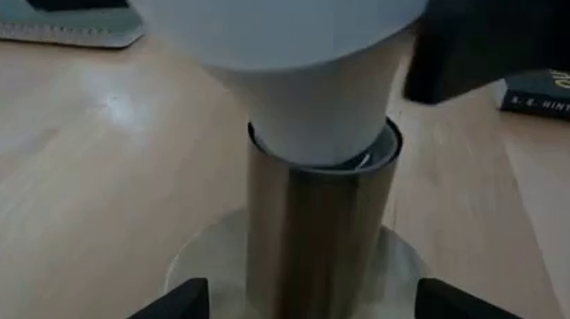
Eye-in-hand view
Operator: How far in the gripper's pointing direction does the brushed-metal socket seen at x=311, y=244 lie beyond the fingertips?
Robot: 1.7 cm
